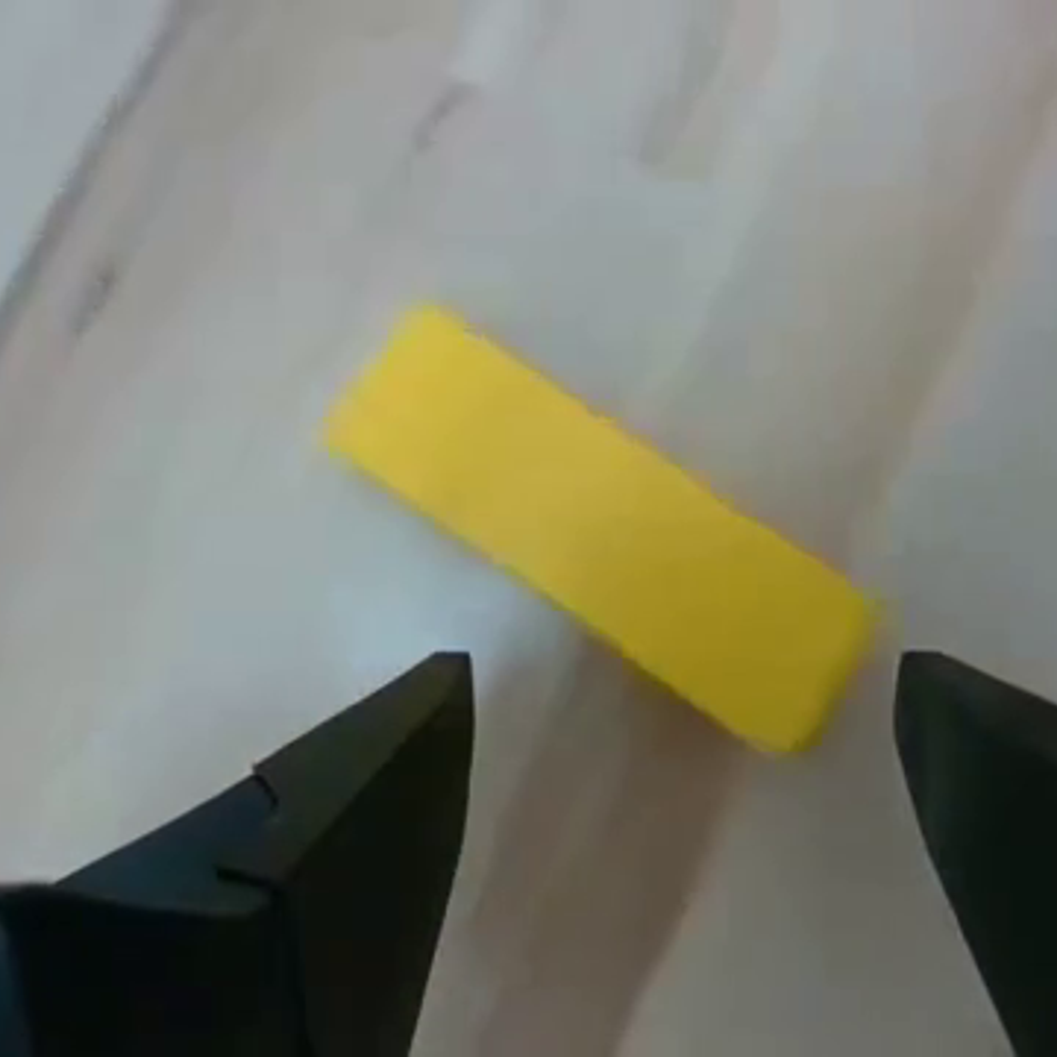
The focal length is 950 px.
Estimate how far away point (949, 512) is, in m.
0.141
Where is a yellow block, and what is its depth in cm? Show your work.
Position in the image: (603, 565)
Opposite edges: (364, 364), (844, 693)
Size in the image = √((844 − 364)² + (693 − 364)²) = 582 px
Actual size ≈ 7.7 cm
Distance from the camera = focal length × actual size ÷ size in the image = 950 × 7.7 ÷ 582 = 12.6 cm
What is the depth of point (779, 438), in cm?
14.2
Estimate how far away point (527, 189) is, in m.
0.146
